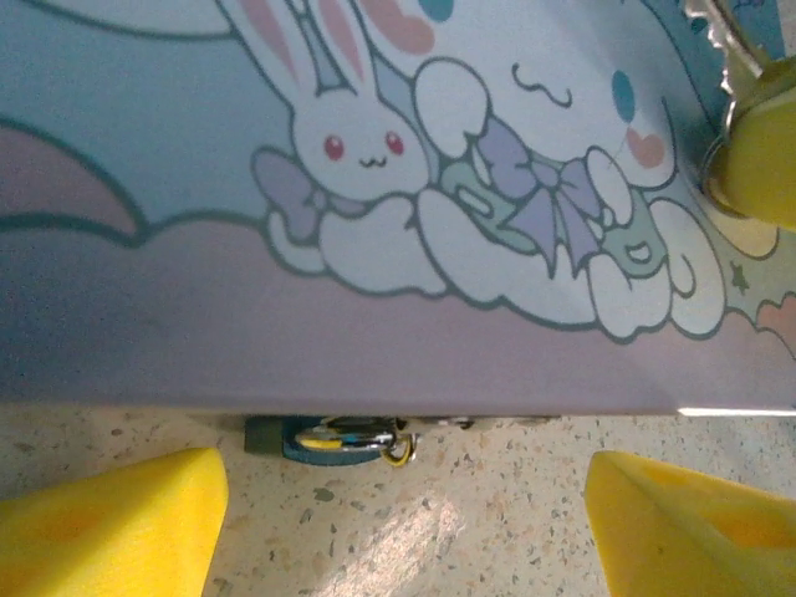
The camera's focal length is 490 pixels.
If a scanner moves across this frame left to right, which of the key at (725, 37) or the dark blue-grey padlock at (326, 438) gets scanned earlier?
The dark blue-grey padlock.

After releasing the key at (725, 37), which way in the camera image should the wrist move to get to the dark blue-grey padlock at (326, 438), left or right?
Left.

